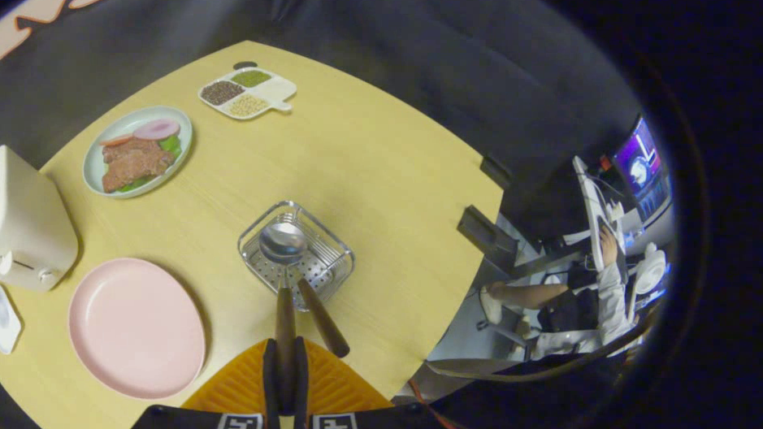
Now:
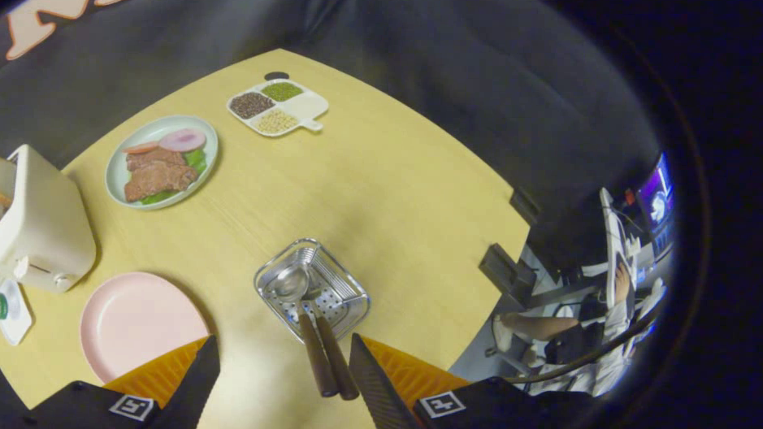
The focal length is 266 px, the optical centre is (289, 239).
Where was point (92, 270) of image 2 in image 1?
[76, 264]
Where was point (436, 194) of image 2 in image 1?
[408, 164]
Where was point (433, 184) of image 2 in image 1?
[403, 154]
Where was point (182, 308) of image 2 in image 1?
[169, 289]
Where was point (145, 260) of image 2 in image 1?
[127, 246]
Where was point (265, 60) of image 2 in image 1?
[233, 51]
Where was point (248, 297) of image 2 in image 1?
[233, 273]
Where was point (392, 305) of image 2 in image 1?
[377, 269]
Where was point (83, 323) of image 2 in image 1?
[71, 319]
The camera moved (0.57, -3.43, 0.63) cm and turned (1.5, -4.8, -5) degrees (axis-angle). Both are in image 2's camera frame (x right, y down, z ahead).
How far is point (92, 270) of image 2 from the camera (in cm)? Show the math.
Match in image 1: (76, 264)
Lens distortion: too large to triangulate
Depth by eye ≈ 33.7 cm
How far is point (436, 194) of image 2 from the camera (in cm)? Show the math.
Match in image 1: (408, 164)
Lens distortion: too large to triangulate
Depth by eye ≈ 40.5 cm
